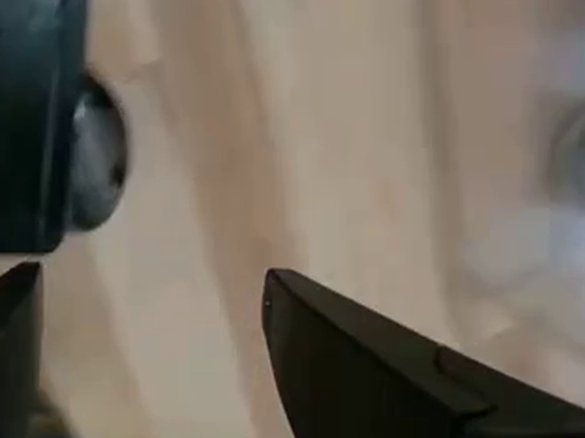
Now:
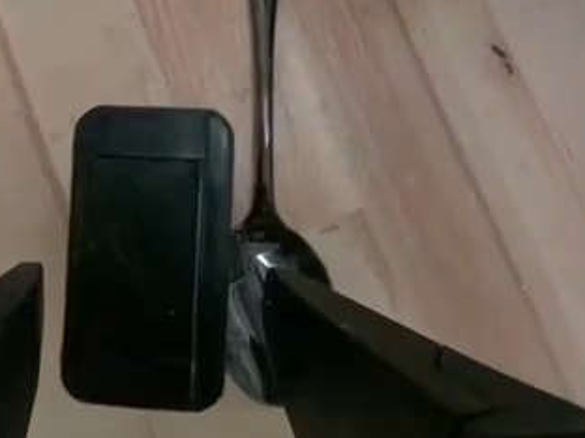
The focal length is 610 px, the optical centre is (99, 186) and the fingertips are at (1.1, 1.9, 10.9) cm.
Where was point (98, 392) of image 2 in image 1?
out of view
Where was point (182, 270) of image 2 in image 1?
[34, 141]
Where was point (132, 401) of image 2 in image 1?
out of view
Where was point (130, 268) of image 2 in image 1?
out of view
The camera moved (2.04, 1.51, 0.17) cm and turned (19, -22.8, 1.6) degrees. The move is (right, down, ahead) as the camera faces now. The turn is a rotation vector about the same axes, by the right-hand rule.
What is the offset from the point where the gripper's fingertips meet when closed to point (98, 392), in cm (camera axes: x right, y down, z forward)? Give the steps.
Match in image 1: out of view, so can't triangulate
Depth by eye ≈ 11.3 cm
Right of the camera = (x − centre x) × depth ÷ focal length = (98 − 99) × 11.3 ÷ 610 = 0.0 cm
Down from the camera = (y − centre y) × depth ÷ focal length = (392 − 186) × 11.3 ÷ 610 = 3.8 cm
From the fingertips = (right, down, depth) − fingertips = (0.0, 3.8, 11.3) − (1.1, 1.9, 10.9) = (-1.1, 1.9, 0.4) cm
Would closing now pinch that exact spot? no
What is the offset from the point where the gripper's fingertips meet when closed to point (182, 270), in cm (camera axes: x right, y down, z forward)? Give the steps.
Match in image 1: (34, 141)
Lens distortion: small
Without the rotation = (34, 141) rotated by (-19, 22.8, -1.6) degrees = (288, 350)
Shift in x = 288 − 182 = 106 px
Pixels from centre = 288 − 99 = 189 px
Depth = (focal length × move right − pixels from centre × move ahead) ÷ shift = (610 × 2.04 − 189 × 0.17) ÷ 106 = (1244.4 − 32.13) ÷ 106 = 1212.27 ÷ 106 = 11.4 cm
Right of the camera = (x − centre x) × depth ÷ focal length = (182 − 99) × 11.4 ÷ 610 = 1.6 cm
Down from the camera = (y − centre y) × depth ÷ focal length = (270 − 186) × 11.4 ÷ 610 = 1.6 cm
From the fingertips = (right, down, depth) − fingertips = (1.6, 1.6, 11.4) − (1.1, 1.9, 10.9) = (0.5, -0.3, 0.5) cm
Would closing now pinch that exact spot? maybe
